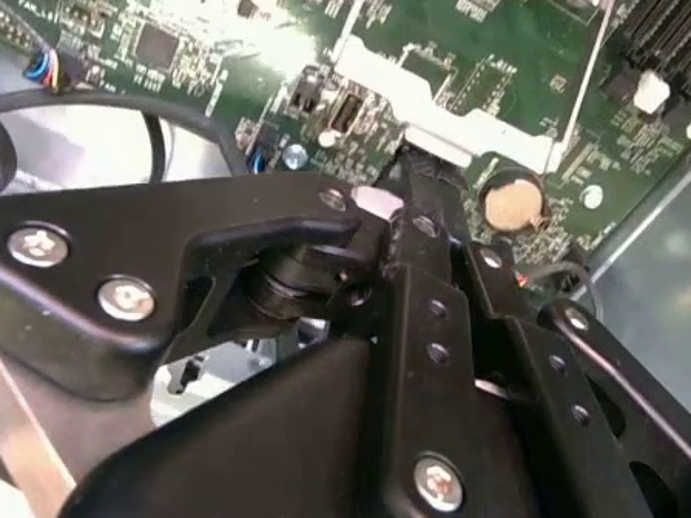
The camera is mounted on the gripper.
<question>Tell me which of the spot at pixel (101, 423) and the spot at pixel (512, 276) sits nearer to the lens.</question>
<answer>spot at pixel (101, 423)</answer>
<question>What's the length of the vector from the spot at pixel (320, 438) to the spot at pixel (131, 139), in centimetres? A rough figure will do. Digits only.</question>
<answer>17</answer>
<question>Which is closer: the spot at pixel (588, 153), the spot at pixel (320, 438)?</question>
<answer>spot at pixel (320, 438)</answer>
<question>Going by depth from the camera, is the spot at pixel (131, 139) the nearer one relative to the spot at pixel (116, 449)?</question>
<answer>no</answer>
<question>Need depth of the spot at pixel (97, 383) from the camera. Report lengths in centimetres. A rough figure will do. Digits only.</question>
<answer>7</answer>
